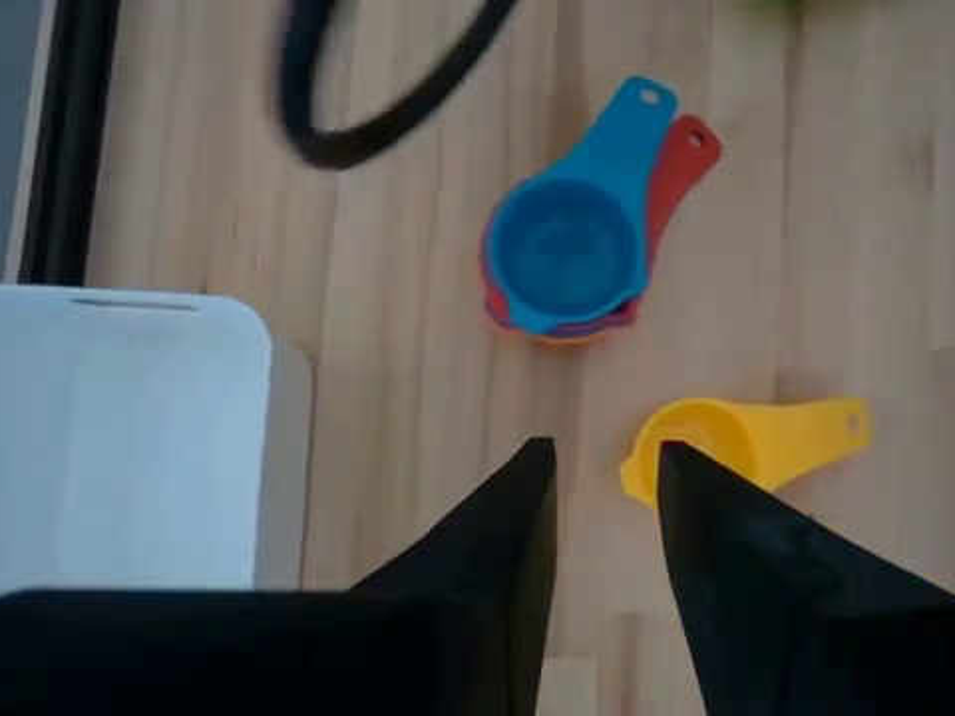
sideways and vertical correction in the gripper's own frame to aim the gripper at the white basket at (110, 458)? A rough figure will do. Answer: 25 cm to the left, 11 cm down
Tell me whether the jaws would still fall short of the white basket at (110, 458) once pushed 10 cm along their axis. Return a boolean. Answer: true
